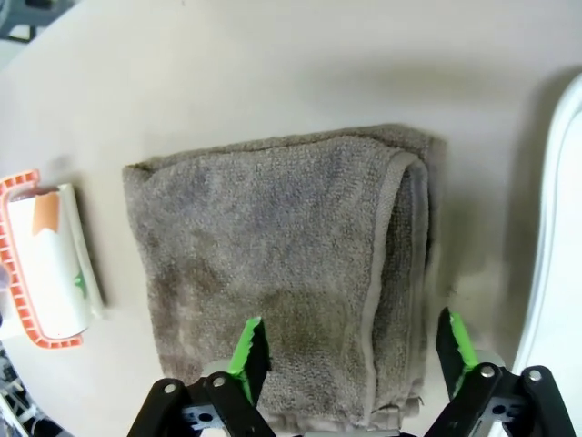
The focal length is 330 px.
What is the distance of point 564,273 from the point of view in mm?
118

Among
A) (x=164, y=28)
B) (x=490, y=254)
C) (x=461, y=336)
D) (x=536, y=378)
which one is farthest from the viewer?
(x=164, y=28)

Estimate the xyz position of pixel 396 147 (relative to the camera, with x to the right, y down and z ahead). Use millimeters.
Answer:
(42, -31, 119)

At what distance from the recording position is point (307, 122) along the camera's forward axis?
14.4 centimetres

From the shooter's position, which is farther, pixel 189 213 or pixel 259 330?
pixel 189 213

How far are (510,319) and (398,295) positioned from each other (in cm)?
6.7

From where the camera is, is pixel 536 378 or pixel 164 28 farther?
pixel 164 28

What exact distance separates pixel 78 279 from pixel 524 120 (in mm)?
275

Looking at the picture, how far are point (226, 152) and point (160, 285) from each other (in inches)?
3.37

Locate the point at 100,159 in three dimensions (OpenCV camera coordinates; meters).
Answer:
(-0.124, -0.046, 0.196)

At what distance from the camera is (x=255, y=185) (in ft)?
0.461

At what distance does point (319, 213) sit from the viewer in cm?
13.6

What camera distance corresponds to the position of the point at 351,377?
14.5cm

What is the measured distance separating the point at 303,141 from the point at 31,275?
0.203 metres

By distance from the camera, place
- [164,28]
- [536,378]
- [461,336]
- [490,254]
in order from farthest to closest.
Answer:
[164,28], [490,254], [461,336], [536,378]

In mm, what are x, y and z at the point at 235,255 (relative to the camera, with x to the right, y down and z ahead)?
(-25, 13, 161)

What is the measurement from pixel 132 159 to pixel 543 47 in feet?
0.746

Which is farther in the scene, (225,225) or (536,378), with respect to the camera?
(225,225)

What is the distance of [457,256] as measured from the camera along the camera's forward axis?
13.7 cm

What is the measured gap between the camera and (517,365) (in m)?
0.133

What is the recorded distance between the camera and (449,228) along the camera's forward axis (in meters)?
0.135

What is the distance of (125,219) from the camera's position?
0.202 m

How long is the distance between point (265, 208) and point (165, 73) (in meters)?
0.098
